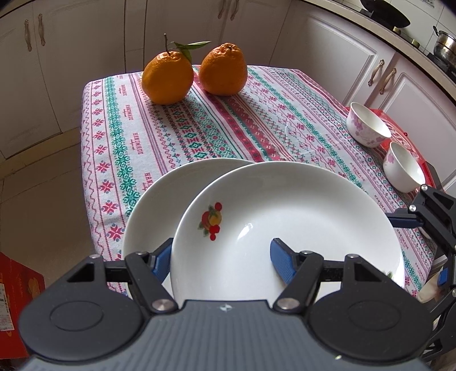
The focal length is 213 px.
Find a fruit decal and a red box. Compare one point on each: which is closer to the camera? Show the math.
Fruit decal: pixel (215, 219), depth ≈ 15.6 cm
Red box: pixel (399, 134), depth ≈ 52.8 cm
Comparison: 15.6 < 52.8
Closer to the camera: fruit decal
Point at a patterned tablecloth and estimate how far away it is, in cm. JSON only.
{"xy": [199, 128], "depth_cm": 28.1}
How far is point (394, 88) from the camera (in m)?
0.593
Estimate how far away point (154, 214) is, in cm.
16.3
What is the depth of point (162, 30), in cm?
68.6
